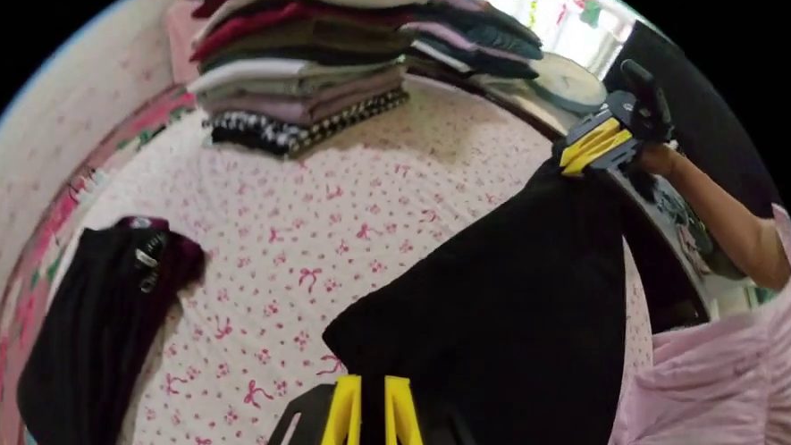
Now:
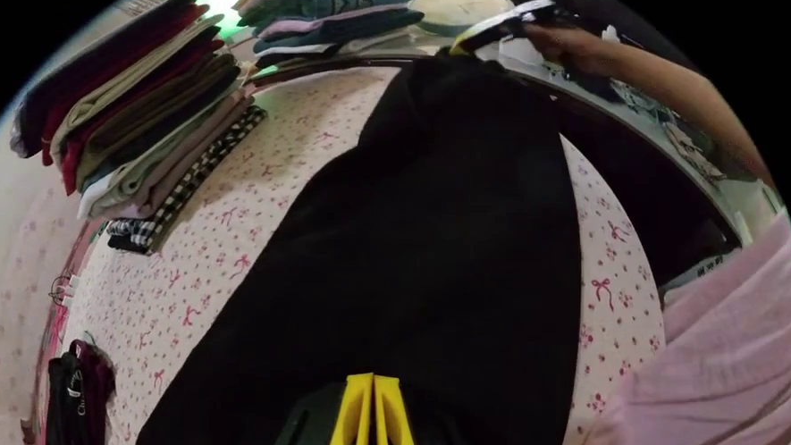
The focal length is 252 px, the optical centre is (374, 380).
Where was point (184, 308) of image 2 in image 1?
[356, 224]
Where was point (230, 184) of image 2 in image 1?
[394, 143]
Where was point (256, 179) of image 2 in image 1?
[424, 153]
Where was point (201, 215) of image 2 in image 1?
[362, 156]
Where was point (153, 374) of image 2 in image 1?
[297, 271]
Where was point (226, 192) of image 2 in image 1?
[392, 148]
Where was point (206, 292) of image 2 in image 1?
[389, 222]
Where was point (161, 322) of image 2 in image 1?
[315, 226]
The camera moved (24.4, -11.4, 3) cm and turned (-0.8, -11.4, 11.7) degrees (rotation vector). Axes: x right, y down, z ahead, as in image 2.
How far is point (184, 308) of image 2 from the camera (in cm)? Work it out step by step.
Match in image 1: (356, 224)
Lens distortion: too large to triangulate
Depth by eye ~ 26.9 cm
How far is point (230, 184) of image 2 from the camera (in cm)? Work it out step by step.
Match in image 1: (394, 143)
Lens distortion: too large to triangulate
Depth by eye ~ 29.3 cm
